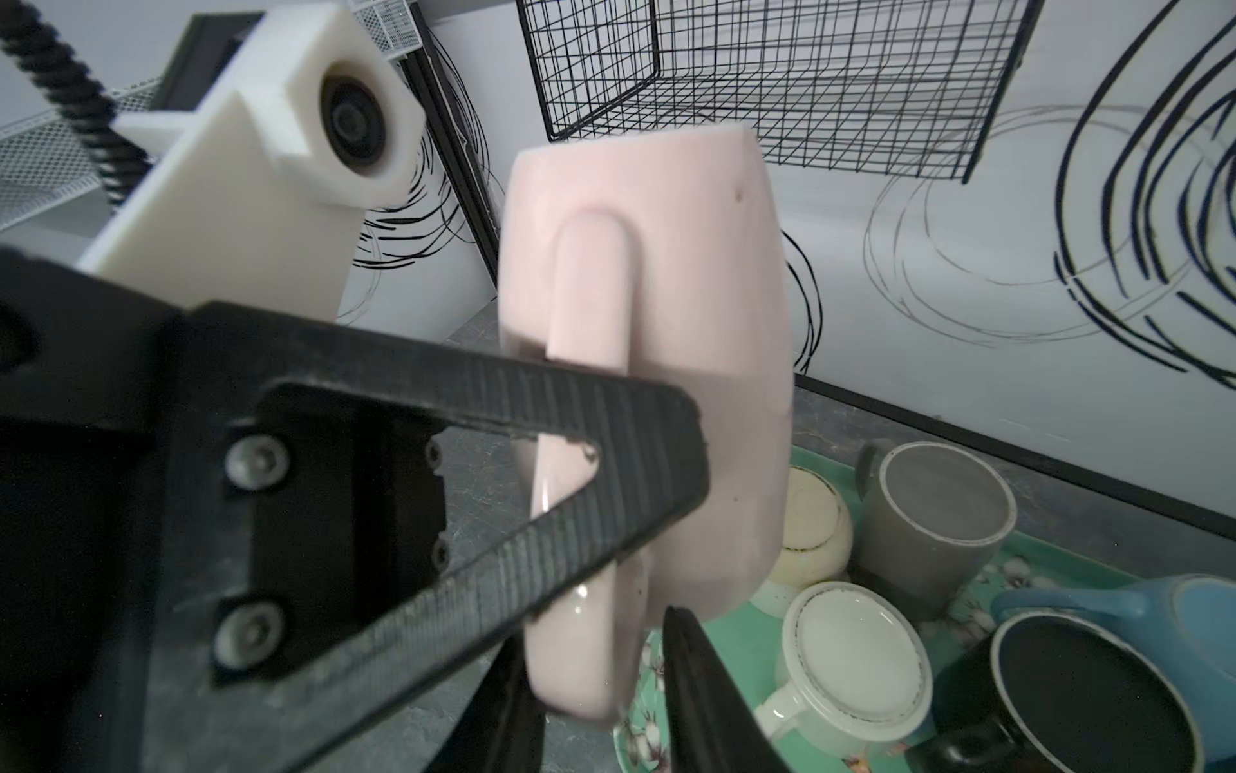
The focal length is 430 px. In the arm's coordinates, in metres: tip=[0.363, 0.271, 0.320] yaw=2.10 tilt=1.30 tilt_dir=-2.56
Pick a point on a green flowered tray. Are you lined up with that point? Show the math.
Green flowered tray: pixel (744, 637)
Going straight down, the gripper lands at: (600, 631)
Offset right in the picture ≈ 0.062 m
Offset up in the picture ≈ 0.091 m
Picture right, in the arm's axes = (cos(yaw), sin(yaw)) = (cos(2.10), sin(2.10)) = (-0.505, 0.863)
Picture up, in the arm's axes = (-sin(yaw), cos(yaw)) = (-0.863, -0.505)
Move = offset right × picture right + offset up × picture up = 0.062 × (-0.505, 0.863) + 0.091 × (-0.863, -0.505) = (-0.110, 0.008) m
New position = tip + move = (0.363, 0.271) + (-0.110, 0.008) = (0.253, 0.279) m
Distance to move = √((-0.110)² + 0.008²) = 0.110 m
Lined up (within 0.02 m)? 0.110 ≥ 0.02, so no
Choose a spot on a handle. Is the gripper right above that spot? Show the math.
Handle: pixel (1027, 597)
Going straight down, the gripper lands at: (600, 631)
Offset right in the picture ≈ 0.242 m
Offset up in the picture ≈ 0.082 m
Picture right, in the arm's axes = (cos(yaw), sin(yaw)) = (cos(2.10), sin(2.10)) = (-0.505, 0.863)
Picture up, in the arm's axes = (-sin(yaw), cos(yaw)) = (-0.863, -0.505)
Move = offset right × picture right + offset up × picture up = 0.242 × (-0.505, 0.863) + 0.082 × (-0.863, -0.505) = (-0.193, 0.167) m
New position = tip + move = (0.363, 0.271) + (-0.193, 0.167) = (0.170, 0.438) m
Distance to move = √((-0.193)² + 0.167²) = 0.255 m
Lined up (within 0.02 m)? 0.255 ≥ 0.02, so no
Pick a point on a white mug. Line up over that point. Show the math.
White mug: pixel (852, 696)
Going straight down, the gripper lands at: (600, 631)
Offset right in the picture ≈ 0.107 m
Offset up in the picture ≈ 0.032 m, ignoring height (the point only appears below the landing spot because of the viewpoint)
Picture right, in the arm's axes = (cos(yaw), sin(yaw)) = (cos(2.10), sin(2.10)) = (-0.505, 0.863)
Picture up, in the arm's axes = (-sin(yaw), cos(yaw)) = (-0.863, -0.505)
Move = offset right × picture right + offset up × picture up = 0.107 × (-0.505, 0.863) + 0.032 × (-0.863, -0.505) = (-0.082, 0.076) m
New position = tip + move = (0.363, 0.271) + (-0.082, 0.076) = (0.281, 0.347) m
Distance to move = √((-0.082)² + 0.076²) = 0.112 m
Lined up to begin with (within 0.02 m)? 0.112 ≥ 0.02, so no
